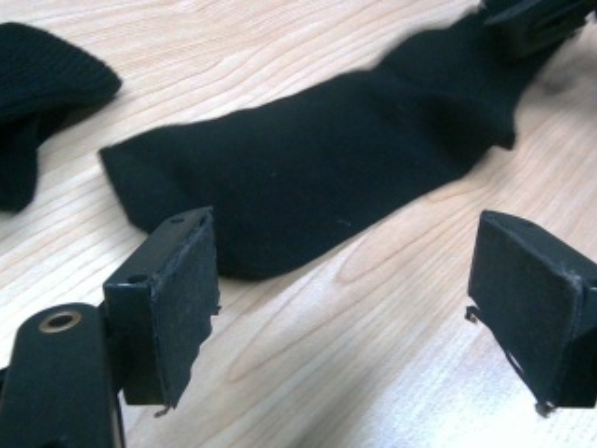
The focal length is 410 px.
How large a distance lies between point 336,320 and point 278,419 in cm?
3.6

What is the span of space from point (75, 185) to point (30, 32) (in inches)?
3.10

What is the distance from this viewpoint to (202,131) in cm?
17.4

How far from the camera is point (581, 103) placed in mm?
236

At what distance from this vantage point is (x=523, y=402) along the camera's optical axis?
0.127 meters

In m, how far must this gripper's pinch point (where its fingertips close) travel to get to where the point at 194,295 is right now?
0.045

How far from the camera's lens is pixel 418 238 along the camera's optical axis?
0.525ft

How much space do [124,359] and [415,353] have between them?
95 millimetres

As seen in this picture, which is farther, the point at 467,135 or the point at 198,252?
the point at 467,135

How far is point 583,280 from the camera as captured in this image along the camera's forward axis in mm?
66

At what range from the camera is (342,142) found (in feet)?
0.604

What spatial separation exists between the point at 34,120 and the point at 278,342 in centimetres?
12.1

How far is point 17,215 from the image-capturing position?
0.146 meters

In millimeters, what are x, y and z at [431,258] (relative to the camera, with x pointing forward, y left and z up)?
(155, -52, -13)

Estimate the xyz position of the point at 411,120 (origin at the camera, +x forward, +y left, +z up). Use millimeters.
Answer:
(196, -55, 50)

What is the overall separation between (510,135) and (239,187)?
12.9 cm

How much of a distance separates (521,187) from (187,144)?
0.497 feet

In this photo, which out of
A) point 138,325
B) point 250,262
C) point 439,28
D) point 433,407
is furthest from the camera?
point 439,28

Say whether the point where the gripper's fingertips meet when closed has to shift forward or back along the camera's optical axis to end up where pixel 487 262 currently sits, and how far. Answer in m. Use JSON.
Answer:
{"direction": "back", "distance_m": 0.021}

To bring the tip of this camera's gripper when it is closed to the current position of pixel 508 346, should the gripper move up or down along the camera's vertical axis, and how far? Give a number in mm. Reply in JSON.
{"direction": "down", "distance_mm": 19}

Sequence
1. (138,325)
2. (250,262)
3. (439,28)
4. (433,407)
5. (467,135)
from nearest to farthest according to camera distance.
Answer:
(138,325)
(433,407)
(250,262)
(467,135)
(439,28)

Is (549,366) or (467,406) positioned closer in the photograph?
(549,366)

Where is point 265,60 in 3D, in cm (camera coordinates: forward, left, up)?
(21.9, 1.8, 8.9)

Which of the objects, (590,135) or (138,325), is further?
(590,135)

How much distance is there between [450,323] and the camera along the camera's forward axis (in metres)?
0.140

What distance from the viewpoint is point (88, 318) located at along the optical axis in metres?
0.067

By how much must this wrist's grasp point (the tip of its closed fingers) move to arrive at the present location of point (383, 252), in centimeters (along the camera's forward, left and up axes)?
(4.2, -2.0, -0.5)
